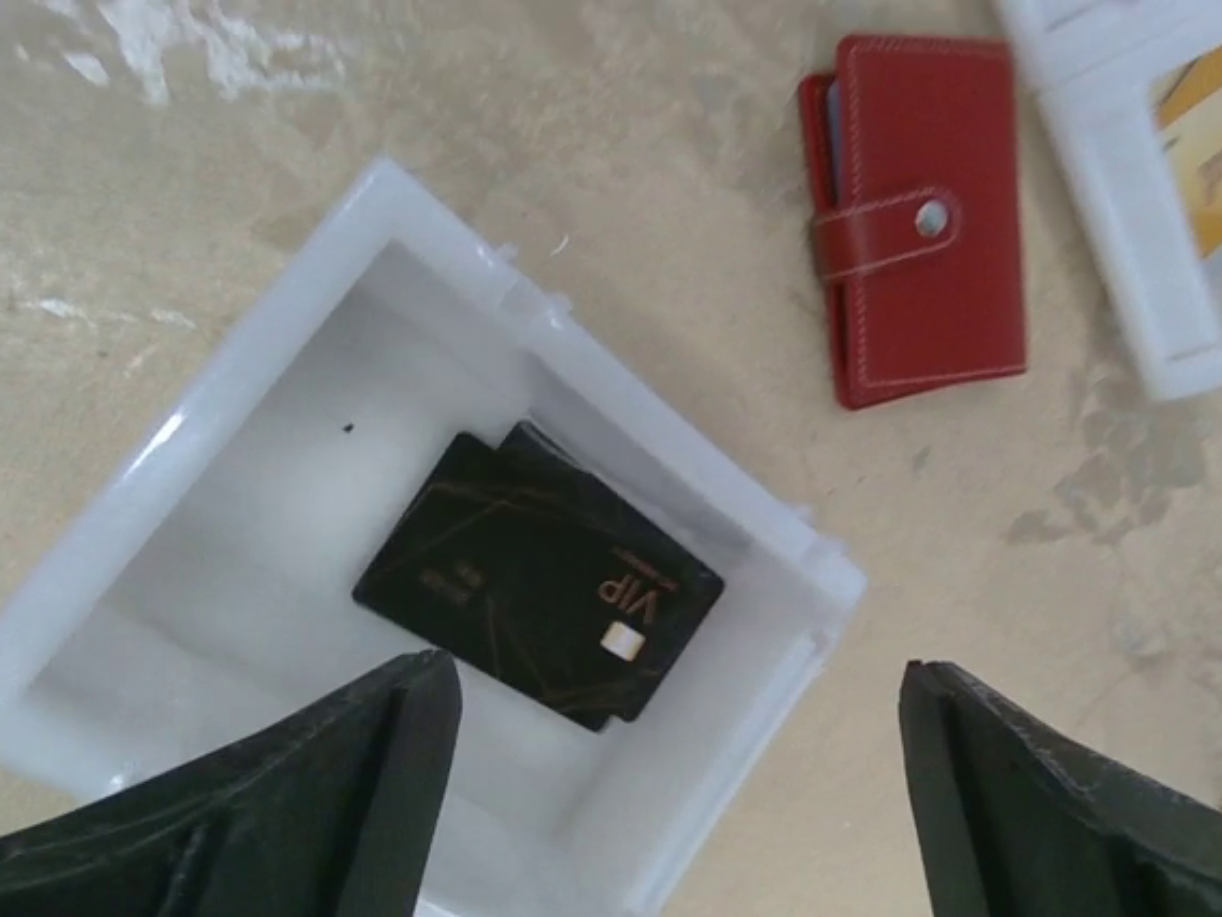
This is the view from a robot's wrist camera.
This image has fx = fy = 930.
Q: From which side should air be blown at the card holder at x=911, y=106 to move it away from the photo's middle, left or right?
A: left
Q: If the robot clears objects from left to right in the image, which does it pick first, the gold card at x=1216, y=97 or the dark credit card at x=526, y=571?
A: the dark credit card
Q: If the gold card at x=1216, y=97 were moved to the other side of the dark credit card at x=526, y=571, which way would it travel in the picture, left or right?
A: left
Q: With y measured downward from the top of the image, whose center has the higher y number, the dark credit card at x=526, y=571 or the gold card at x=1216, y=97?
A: the dark credit card
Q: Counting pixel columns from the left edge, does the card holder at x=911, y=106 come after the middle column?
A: yes
